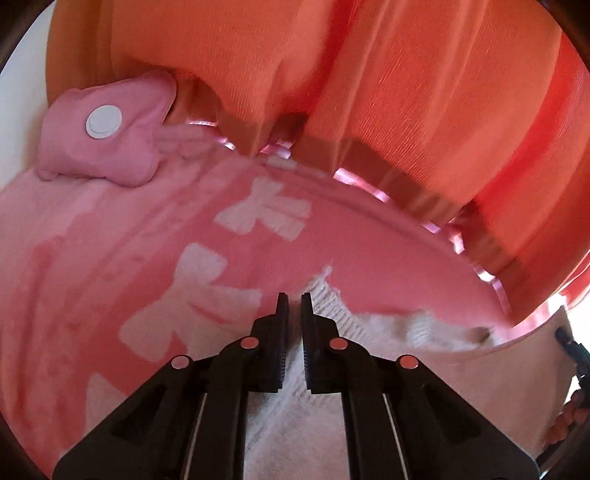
Give the depth of pixel (226, 376) relative to the camera.
A: 0.062 m B: 0.170 m C: 0.103 m
A

Give the depth of pixel (149, 292) relative to the camera.
A: 0.099 m B: 0.231 m C: 0.151 m D: 0.354 m
C

Give the depth of pixel (397, 63) relative to the camera.
A: 0.298 m B: 0.171 m C: 0.056 m D: 0.098 m
B

Give the depth of pixel (110, 208) relative to the camera.
A: 0.114 m B: 0.072 m C: 0.181 m D: 0.045 m
C

Give the depth of pixel (125, 150) relative to the camera.
A: 0.403 m B: 0.582 m C: 0.193 m D: 0.279 m
C

Give the depth of pixel (181, 105) relative to the camera.
A: 0.235 m B: 0.125 m
A

